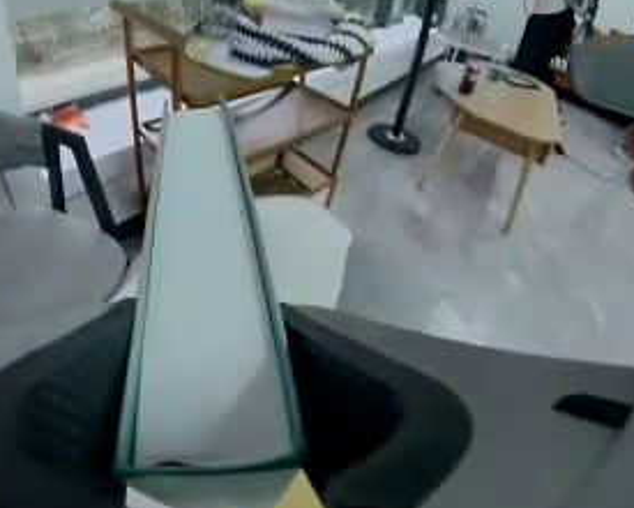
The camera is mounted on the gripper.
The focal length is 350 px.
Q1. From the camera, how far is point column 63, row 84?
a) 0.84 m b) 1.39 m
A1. a

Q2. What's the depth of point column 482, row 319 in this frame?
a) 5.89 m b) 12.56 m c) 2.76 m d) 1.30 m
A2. d

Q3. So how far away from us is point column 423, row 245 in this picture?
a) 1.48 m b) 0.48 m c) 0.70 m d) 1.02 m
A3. a

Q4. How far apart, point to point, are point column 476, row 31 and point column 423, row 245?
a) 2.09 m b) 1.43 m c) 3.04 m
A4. c

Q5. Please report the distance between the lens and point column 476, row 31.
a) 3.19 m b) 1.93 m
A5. a

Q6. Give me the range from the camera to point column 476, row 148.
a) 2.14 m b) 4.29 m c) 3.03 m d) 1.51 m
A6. a

